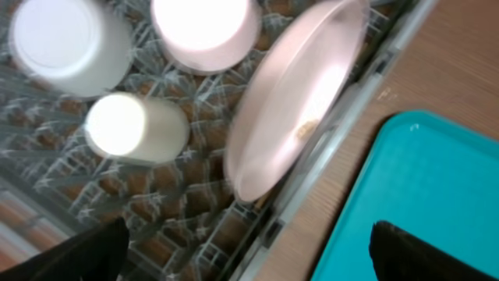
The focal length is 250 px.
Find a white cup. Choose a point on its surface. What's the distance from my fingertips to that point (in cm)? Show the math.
Where the fingertips would meet: at (247, 231), depth ~ 9.5 cm
White cup: at (136, 127), depth ~ 22.0 cm
Ahead = object depth - fingertip depth = 22.0 - 9.5 = 12.5 cm
Right of the fingertips ~ -9.9 cm
Down from the fingertips ~ -4.6 cm
Straight-line distance = sqrt(ahead**2 + right**2 + down**2) = sqrt(12.5**2 + (-9.9)**2 + (-4.6)**2) = 16.6 cm
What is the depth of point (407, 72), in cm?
33.1
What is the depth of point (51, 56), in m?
0.251
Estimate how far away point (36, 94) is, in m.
0.317
